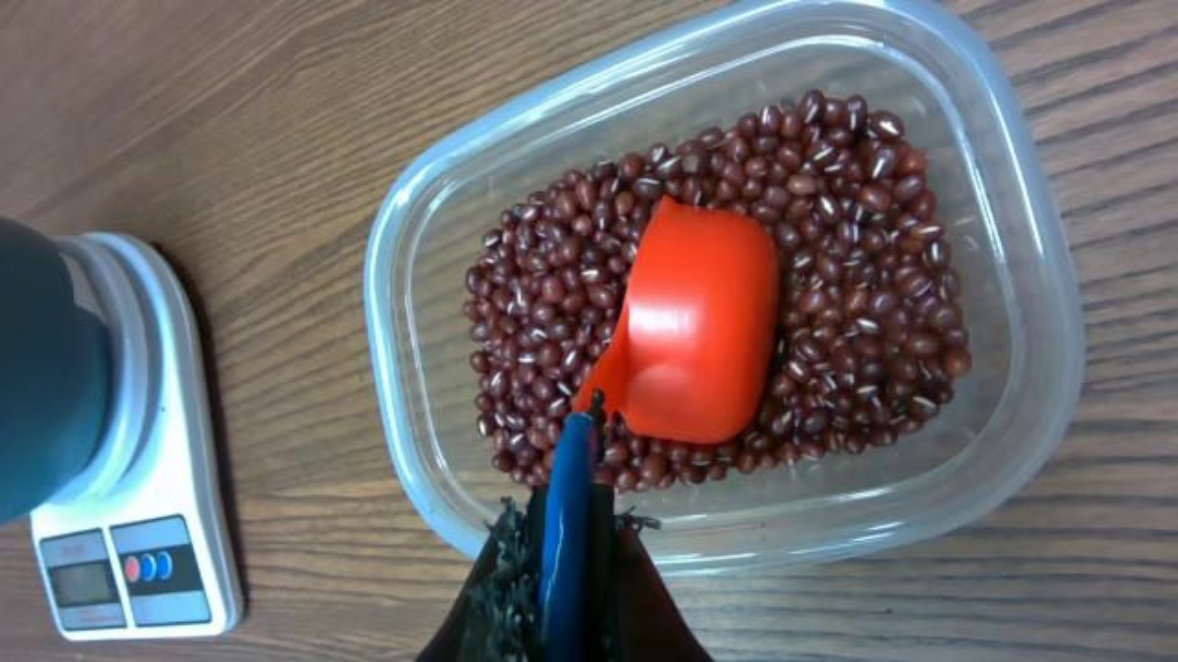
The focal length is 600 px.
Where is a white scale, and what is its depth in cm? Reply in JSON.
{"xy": [129, 526], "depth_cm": 30.8}
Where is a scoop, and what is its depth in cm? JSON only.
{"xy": [681, 368], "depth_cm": 14.2}
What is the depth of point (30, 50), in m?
0.41
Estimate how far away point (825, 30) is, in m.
0.12
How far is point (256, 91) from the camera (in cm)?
30.6
